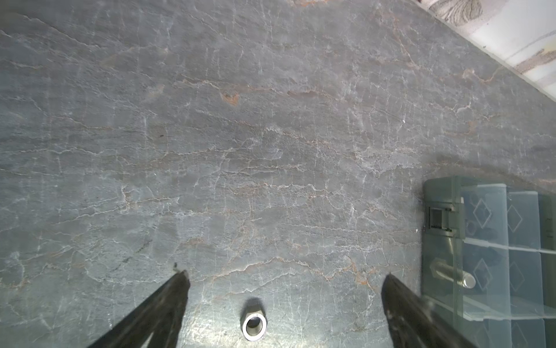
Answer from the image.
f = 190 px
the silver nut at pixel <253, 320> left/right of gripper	Left.
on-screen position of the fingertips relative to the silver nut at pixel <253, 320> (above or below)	Above.
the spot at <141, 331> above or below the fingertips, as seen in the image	Below.
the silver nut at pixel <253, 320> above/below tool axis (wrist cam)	Down by 12.9 cm.
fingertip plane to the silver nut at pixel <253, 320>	5.1 cm.
